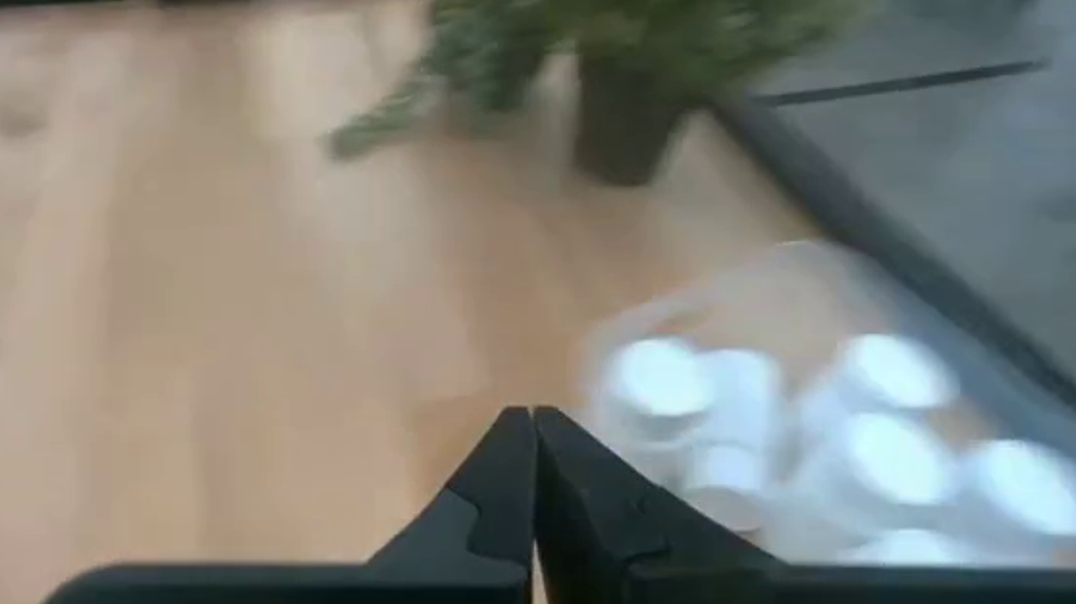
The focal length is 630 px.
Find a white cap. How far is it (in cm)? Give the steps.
Pixel: (726, 477)
Endpoints: (687, 471), (765, 499)
Size in the image = √((765 − 687)² + (499 − 471)²) = 83 px
True size ≈ 3.3 cm
Depth = focal length × true size ÷ size in the image = 630 × 3.3 ÷ 83 = 25.0 cm
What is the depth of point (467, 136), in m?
0.45
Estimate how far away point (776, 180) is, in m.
0.43
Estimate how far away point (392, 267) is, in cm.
36.2
